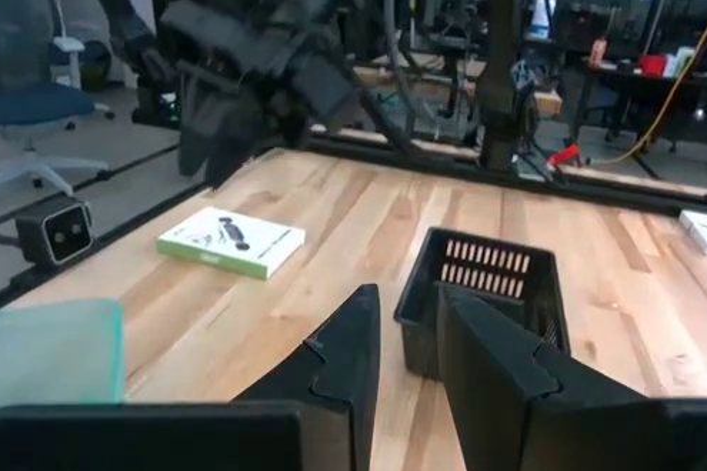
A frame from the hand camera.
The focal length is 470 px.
- Is the black bin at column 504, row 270 on the gripper's right or left side?
- Right
- Horizontally speaking, is the box at column 222, row 239 right of the tool tip? Reply YES or NO.
- NO
- So how far away from us is the black bin in this picture in cm?
- 42.1 centimeters
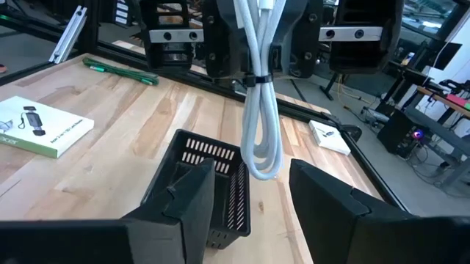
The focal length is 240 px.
- Is the green-edged white box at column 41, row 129 on the gripper's right or left side?
- Left
- So how far away from us is the green-edged white box in this picture in cm?
- 31.5 centimeters
